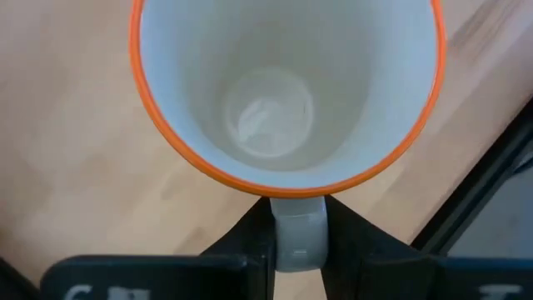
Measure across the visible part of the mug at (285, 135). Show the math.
Real span ≈ 6.6 cm
Edge pixels: (163, 135), (417, 135)
Span in pixels = 417 - 163 = 254 px
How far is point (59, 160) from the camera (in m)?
0.20
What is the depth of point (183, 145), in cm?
6.8
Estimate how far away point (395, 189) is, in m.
0.23
